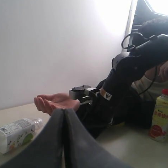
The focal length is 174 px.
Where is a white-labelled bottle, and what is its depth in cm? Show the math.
Location: (16, 134)
Edge pixels: (12, 122), (22, 144)
Size in pixels = √((22 − 12)² + (144 − 122)²) = 24 px
True size ≈ 7.1 cm
Depth = focal length × true size / size in pixels = 174 × 7.1 / 24 = 51.5 cm
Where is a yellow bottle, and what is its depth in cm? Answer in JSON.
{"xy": [162, 115], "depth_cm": 62.2}
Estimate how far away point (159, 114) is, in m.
0.628
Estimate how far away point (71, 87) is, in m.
1.077
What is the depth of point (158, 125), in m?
0.638
